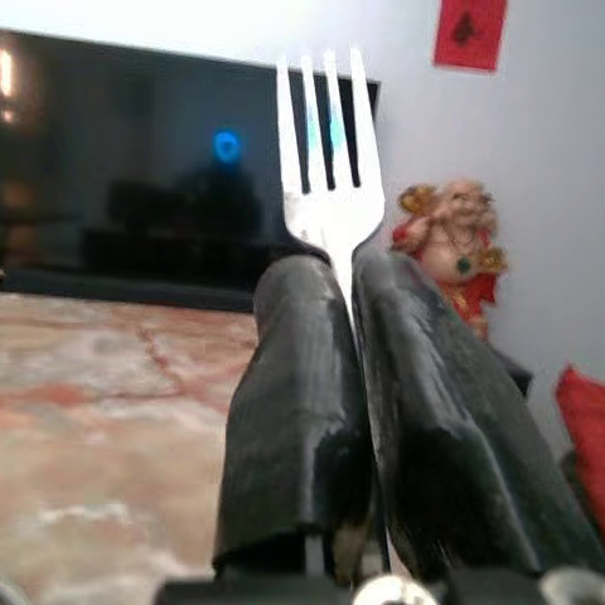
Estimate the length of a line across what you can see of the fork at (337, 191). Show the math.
Physical span ≈ 2.2 cm
Endpoints: (284, 196), (382, 188)
Span in pixels = √((382 − 284)² + (196 − 188)²) = 98 px
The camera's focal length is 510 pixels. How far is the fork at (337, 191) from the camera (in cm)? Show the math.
Depth = focal length × physical span ÷ span in pixels = 510 × 2.2 ÷ 98 = 11.4 cm
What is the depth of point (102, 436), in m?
0.43
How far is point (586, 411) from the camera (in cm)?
84.7
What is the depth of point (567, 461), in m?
0.85
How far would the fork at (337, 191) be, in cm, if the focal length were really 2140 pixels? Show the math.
Depth = focal length × physical span ÷ span in pixels = 2140 × 2.2 ÷ 98 = 48.0 cm
